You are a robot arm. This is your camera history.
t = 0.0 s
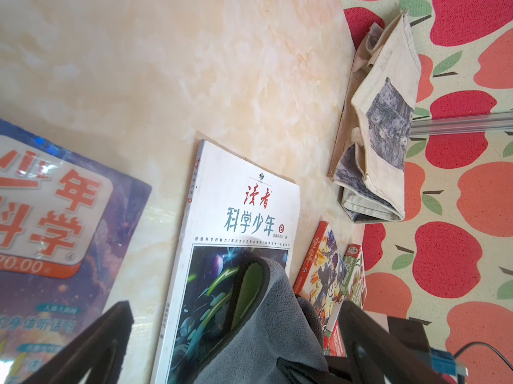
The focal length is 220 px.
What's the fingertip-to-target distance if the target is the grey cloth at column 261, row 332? About 15.9 cm from the grey cloth at column 261, row 332.
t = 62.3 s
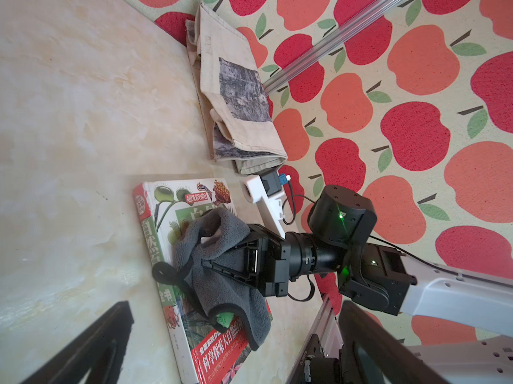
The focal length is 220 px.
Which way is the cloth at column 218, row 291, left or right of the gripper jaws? Easy: left.
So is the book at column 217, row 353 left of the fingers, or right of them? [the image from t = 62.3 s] For the book at column 217, row 353, it's left.
